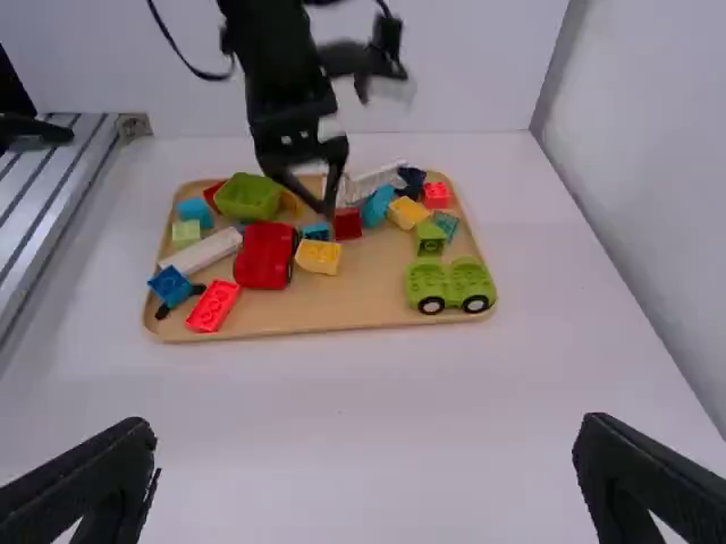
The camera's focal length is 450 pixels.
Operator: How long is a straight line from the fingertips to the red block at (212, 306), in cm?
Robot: I estimate 40.0 cm.
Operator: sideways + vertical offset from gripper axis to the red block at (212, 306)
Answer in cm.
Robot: The alignment correction needed for the red block at (212, 306) in the gripper's frame is 16.0 cm to the left and 15.6 cm down.
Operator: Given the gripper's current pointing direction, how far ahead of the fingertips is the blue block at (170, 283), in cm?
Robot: About 34.4 cm, forward only.
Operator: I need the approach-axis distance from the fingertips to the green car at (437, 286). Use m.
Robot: Looks like 0.354 m.
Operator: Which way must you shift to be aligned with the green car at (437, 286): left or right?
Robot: Right!
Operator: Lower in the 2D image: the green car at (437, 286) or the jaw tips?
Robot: The jaw tips are lower in the 2D image.
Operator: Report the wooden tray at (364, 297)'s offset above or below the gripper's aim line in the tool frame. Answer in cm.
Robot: You'd move 16.4 cm down.
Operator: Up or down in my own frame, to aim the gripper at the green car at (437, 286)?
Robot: To aim directly at the green car at (437, 286), the end effector must shift, in its own frame, down.
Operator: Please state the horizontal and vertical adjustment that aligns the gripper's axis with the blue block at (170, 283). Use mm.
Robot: It's 205 mm to the left and 136 mm down.
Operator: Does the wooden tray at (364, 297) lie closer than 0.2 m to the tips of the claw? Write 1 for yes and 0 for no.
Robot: 0
